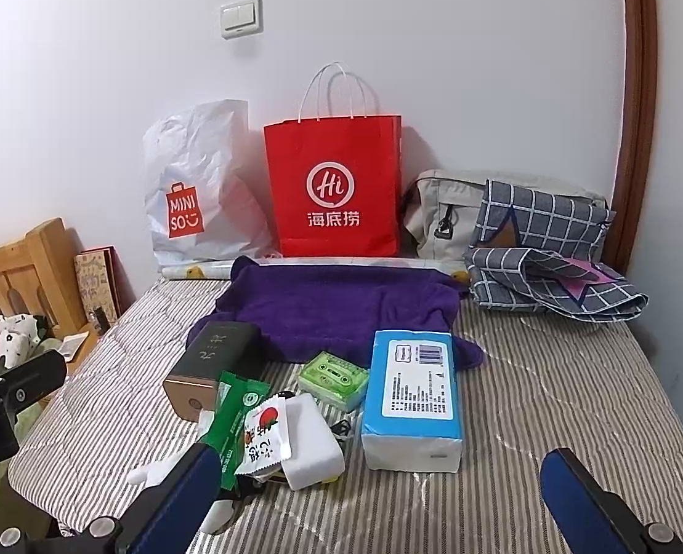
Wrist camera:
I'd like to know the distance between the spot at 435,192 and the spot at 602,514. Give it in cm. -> 63.6
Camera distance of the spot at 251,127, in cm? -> 74.9
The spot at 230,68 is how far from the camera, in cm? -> 69.4
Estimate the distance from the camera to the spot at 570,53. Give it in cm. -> 56.4
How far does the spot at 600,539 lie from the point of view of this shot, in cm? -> 5.6
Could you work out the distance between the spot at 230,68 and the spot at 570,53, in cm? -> 68.3
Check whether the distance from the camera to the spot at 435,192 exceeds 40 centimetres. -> yep
